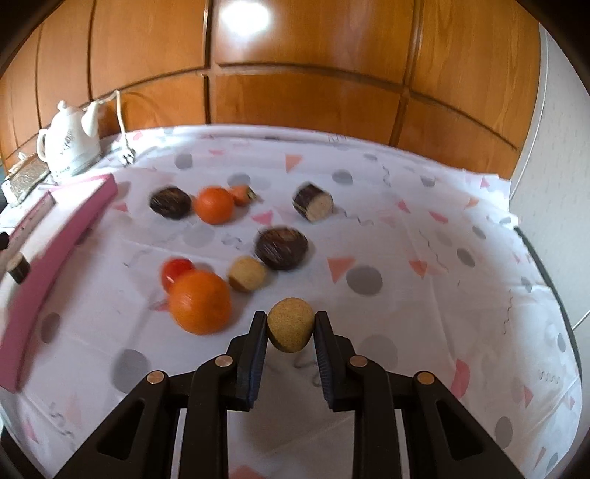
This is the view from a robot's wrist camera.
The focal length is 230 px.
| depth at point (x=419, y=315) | 15.9 cm |
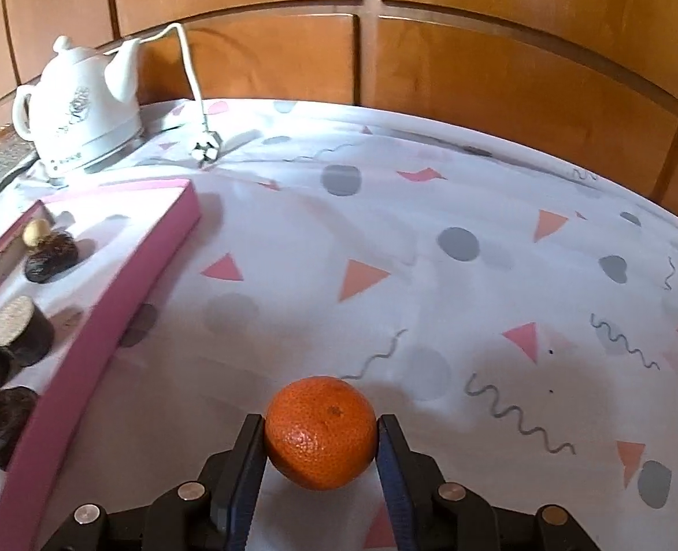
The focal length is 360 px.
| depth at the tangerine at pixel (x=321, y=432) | 9.7 cm |
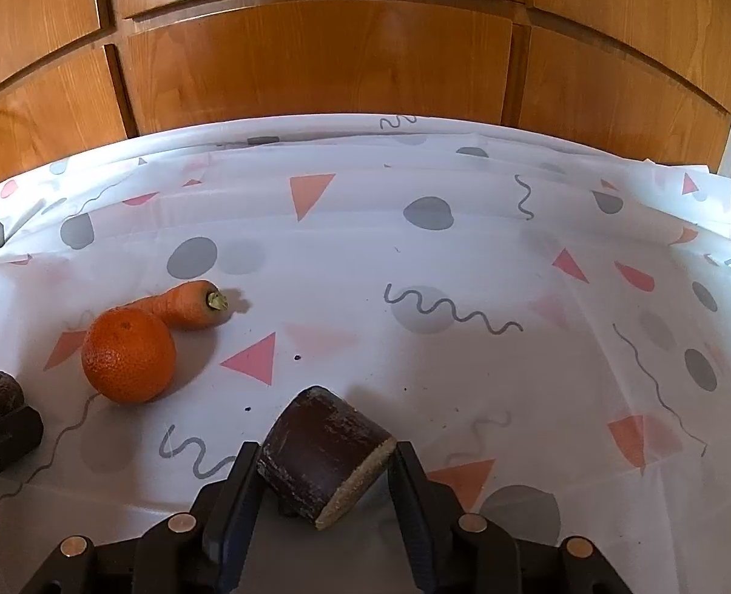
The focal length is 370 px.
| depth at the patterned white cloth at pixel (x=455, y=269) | 19.3 cm |
